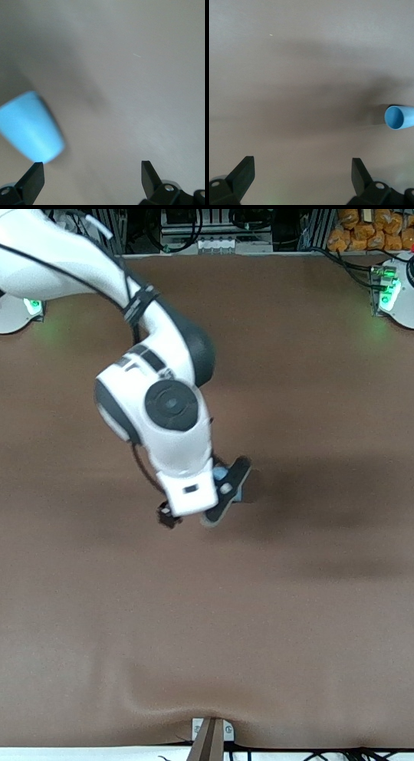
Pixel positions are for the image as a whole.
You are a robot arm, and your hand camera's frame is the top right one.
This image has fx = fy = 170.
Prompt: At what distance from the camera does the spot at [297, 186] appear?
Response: 22.9 inches

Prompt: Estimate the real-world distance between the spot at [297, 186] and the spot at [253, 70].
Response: 16.7 inches

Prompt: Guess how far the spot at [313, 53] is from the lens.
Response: 16.9 inches

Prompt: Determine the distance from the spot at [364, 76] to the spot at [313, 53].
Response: 6.8 inches

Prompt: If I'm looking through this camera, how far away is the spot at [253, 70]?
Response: 15.9 inches

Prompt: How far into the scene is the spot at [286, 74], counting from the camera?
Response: 16.9 inches

